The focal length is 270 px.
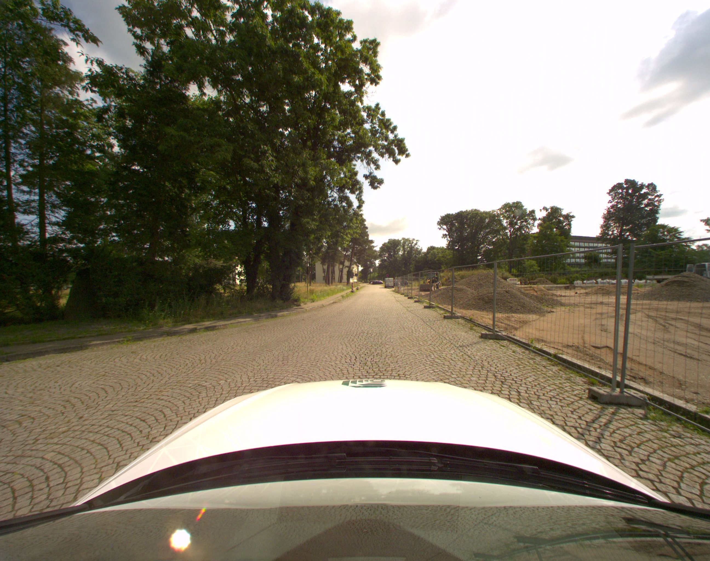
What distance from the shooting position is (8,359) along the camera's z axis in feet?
20.9

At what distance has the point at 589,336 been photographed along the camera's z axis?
8.30 m

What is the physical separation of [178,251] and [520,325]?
1738cm

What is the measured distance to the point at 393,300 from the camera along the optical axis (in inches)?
748

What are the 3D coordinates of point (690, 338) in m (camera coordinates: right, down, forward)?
(9.54, 1.71, 7.66)

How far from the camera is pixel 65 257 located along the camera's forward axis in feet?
36.4

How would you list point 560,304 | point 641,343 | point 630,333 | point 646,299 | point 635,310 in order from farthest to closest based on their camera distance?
point 646,299, point 560,304, point 635,310, point 630,333, point 641,343

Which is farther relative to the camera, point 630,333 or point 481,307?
point 481,307

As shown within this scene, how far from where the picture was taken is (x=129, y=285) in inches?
456

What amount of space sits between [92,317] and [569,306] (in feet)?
83.8

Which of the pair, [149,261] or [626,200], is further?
[626,200]

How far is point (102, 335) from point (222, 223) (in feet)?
33.0

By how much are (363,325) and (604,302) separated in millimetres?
18381

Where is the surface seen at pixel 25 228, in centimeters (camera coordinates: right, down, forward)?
(-1317, -196, 1046)

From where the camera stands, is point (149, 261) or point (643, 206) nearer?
point (149, 261)

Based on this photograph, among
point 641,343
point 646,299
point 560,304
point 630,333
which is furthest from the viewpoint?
point 646,299

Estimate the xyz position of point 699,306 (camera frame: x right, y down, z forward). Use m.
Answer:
(18.36, 1.49, 14.36)

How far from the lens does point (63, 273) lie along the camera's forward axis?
37.8ft

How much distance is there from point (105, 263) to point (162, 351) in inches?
328

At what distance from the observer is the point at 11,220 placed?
10151 mm

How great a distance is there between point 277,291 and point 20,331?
10485 millimetres

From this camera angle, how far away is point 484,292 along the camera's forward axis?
52.6 ft

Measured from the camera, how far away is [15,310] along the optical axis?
1110 centimetres
